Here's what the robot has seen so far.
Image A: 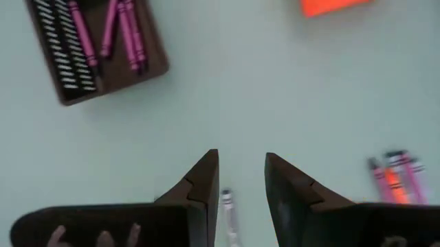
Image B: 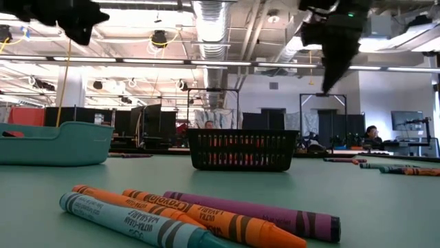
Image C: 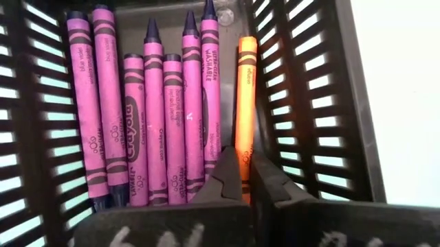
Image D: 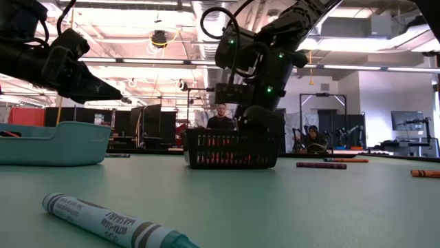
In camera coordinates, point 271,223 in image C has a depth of 2.6 inches.
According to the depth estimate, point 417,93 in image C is 4.4 inches from the camera.
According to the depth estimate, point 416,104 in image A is 9.4 inches from the camera.
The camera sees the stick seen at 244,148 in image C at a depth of 3.9 inches.
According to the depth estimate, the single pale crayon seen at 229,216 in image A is 9.7 inches from the camera.
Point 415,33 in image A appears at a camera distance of 9.5 inches.
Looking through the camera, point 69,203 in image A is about 10.1 inches away.
